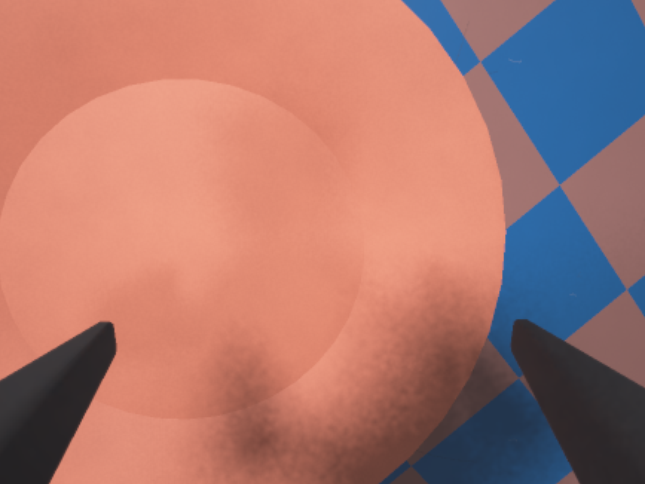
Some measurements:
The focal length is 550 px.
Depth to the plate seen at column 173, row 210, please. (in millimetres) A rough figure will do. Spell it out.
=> One hundred sixty-six millimetres.
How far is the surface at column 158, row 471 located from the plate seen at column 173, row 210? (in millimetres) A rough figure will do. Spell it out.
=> Eighty-six millimetres.
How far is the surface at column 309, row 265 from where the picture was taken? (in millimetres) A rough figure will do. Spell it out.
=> One hundred seventy-nine millimetres.
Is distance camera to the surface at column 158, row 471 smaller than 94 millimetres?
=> Nope.
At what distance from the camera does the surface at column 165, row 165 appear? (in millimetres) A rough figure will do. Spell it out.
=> One hundred sixty-one millimetres.
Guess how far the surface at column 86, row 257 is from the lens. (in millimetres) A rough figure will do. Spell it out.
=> One hundred sixty-five millimetres.
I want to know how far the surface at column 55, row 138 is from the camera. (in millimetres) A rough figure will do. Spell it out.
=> One hundred fifty-four millimetres.
